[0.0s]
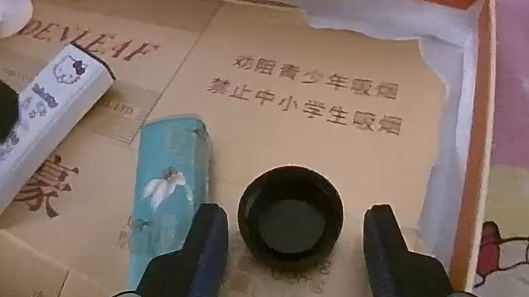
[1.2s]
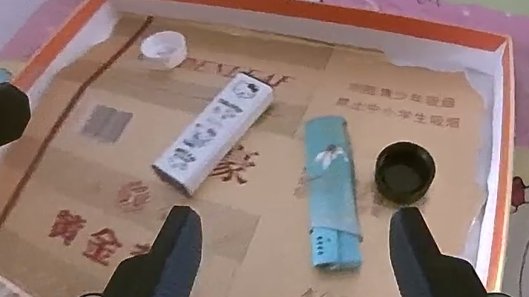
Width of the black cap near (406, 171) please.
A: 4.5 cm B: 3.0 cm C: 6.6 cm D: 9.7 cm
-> B: 3.0 cm
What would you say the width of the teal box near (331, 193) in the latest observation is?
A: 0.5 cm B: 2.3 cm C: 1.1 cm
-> B: 2.3 cm
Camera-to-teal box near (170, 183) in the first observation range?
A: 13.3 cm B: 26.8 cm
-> A: 13.3 cm
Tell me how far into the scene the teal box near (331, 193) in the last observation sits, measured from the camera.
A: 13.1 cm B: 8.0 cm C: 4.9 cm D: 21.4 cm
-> D: 21.4 cm
